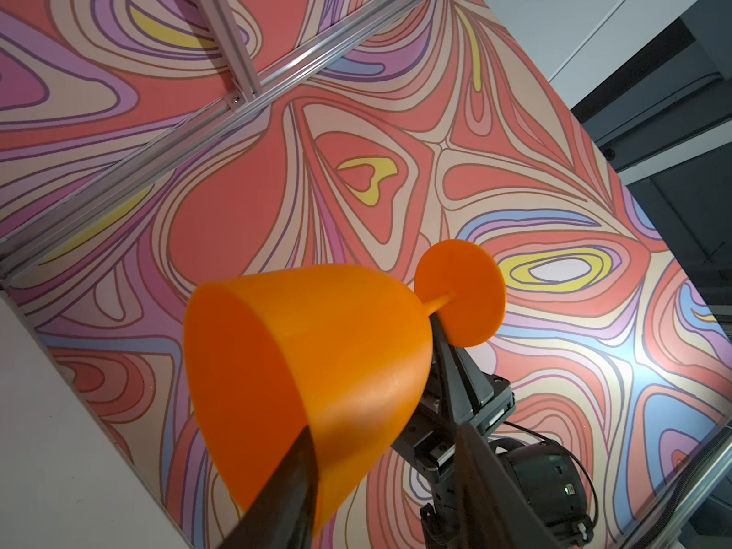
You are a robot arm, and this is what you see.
Question: How much larger is the depth of the spot at (621, 34) than that of the spot at (187, 107) (mm)? Number only.
Answer: 841

Question: Estimate how far the spot at (40, 484) lies from the spot at (187, 107) in the physical scene. In mm, please. Number only.
Answer: 492

Question: How do the spot at (40, 484) and the spot at (355, 23) compare, which is closer to the camera?
Answer: spot at (40, 484)

Question: Please identify which of the spot at (526, 137) and the spot at (666, 123) is nearest the camera.
Answer: spot at (526, 137)

Question: Range to the spot at (123, 475) (mm)? Number only.
Answer: 433

